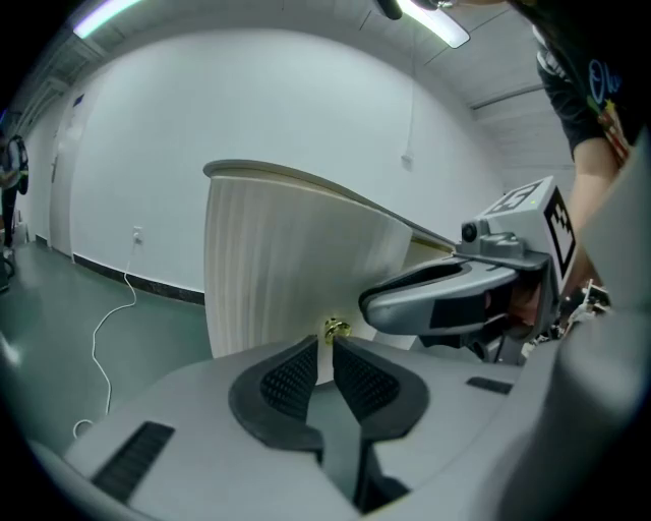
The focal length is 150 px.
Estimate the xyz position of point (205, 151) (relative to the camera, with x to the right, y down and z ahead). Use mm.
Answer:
(-720, -659, 668)

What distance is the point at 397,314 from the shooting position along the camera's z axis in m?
0.091

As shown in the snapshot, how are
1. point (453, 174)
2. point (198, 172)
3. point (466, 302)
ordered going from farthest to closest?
point (453, 174)
point (198, 172)
point (466, 302)

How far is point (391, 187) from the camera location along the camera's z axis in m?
0.973

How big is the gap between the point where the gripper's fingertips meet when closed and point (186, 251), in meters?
1.075

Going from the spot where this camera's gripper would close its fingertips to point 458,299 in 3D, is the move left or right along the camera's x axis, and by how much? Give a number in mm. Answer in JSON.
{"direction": "right", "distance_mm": 71}

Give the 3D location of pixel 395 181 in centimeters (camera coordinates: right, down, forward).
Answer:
(49.1, -56.0, 96.8)

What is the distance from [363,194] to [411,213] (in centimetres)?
42.9

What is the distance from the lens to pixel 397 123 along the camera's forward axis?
851 mm

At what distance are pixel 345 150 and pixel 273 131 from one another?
45.4 centimetres

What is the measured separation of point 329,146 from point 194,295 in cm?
124.9

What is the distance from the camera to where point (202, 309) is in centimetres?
78.7

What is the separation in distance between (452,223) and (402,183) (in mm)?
709

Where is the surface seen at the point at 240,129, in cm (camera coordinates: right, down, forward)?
(-50.7, -78.0, 68.1)

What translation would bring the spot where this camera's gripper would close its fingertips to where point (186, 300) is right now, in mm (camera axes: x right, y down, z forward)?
(-901, 206, 663)

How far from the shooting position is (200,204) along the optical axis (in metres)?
0.744

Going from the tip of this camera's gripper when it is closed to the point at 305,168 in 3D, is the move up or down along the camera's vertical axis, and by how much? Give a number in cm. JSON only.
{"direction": "up", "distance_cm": 60.0}

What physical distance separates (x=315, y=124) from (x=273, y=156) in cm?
33.3

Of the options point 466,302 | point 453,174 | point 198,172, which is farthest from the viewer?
point 453,174

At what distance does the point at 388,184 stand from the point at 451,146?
2.985ft

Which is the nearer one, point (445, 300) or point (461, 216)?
point (445, 300)

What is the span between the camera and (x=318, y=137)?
0.791 m

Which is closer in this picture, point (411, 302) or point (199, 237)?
point (411, 302)

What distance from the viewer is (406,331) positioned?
0.088 m

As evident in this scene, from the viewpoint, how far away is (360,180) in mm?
916

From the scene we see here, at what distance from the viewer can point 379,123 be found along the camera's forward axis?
830 millimetres

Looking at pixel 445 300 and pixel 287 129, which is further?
pixel 287 129
